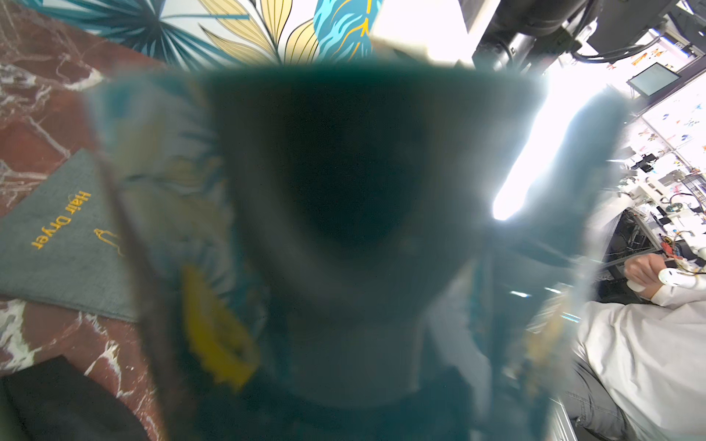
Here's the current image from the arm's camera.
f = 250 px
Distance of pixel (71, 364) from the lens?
About 11.3 inches
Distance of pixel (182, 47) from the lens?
About 23.1 inches
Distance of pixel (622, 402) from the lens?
About 22.4 inches
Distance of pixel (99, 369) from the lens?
About 11.6 inches
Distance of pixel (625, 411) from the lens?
About 22.5 inches
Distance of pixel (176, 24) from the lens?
About 21.6 inches
